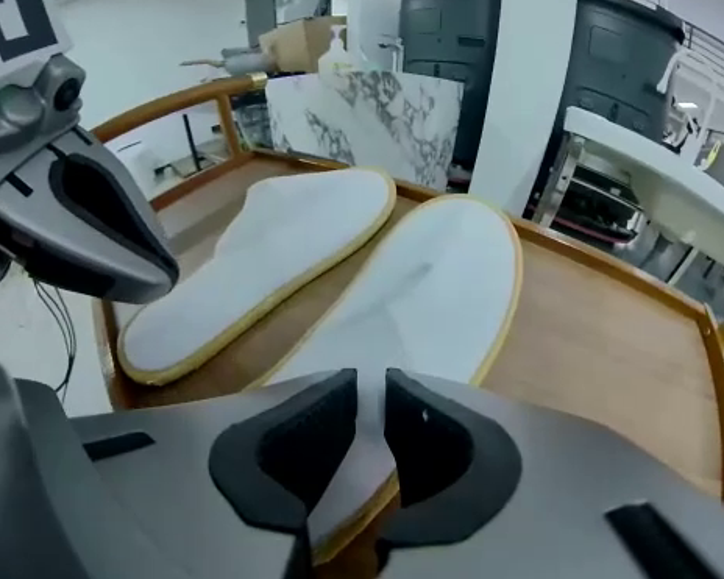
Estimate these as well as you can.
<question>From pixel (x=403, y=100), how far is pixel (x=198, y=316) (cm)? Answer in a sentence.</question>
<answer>The actual distance between pixel (x=403, y=100) and pixel (x=198, y=316) is close to 54.0 centimetres.</answer>
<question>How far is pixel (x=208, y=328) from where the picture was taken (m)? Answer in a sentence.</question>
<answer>The distance between the lens and pixel (x=208, y=328) is 0.137 metres.</answer>
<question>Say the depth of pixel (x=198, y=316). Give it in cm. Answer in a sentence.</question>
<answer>Along the camera's viewing axis, pixel (x=198, y=316) is 14.4 centimetres out.</answer>
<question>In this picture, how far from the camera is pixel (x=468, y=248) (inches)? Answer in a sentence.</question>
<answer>Measured from the camera, pixel (x=468, y=248) is 6.1 inches away.</answer>
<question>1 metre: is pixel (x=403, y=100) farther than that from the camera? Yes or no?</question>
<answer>no</answer>
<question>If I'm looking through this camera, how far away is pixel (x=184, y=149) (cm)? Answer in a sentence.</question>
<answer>Pixel (x=184, y=149) sits 236.8 centimetres from the camera.</answer>
